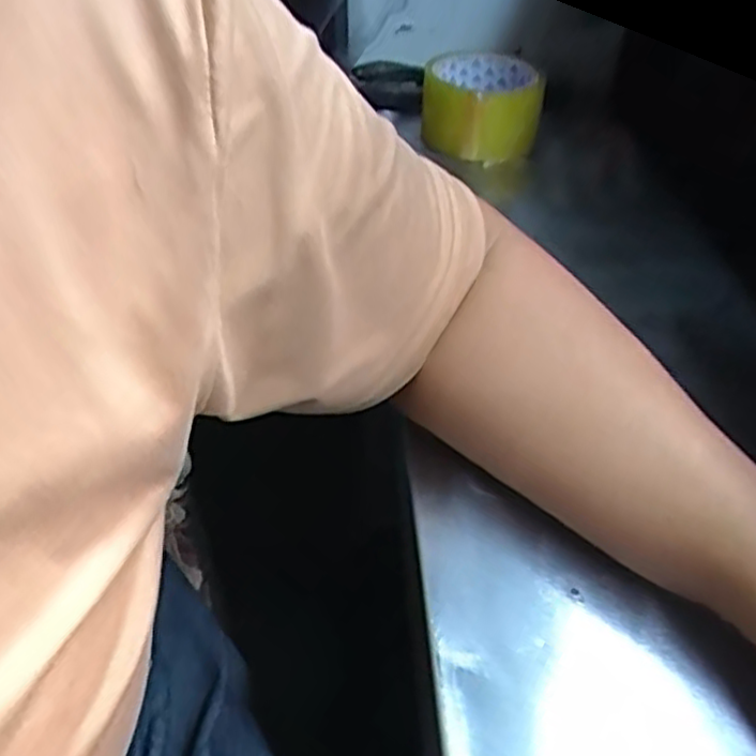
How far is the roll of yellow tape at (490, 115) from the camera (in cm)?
62.0
